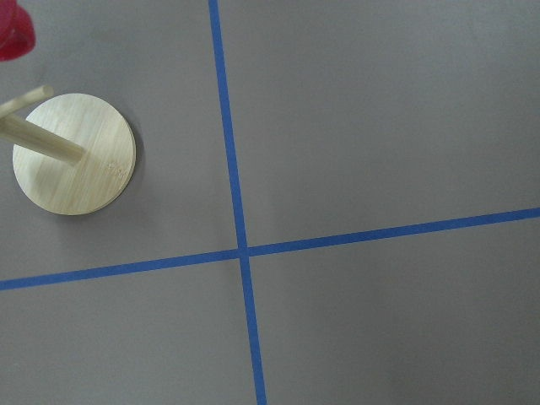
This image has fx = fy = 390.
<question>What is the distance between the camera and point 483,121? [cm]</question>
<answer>44.0 cm</answer>
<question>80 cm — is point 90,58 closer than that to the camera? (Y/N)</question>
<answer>Y</answer>
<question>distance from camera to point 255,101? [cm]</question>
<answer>44.3 cm</answer>
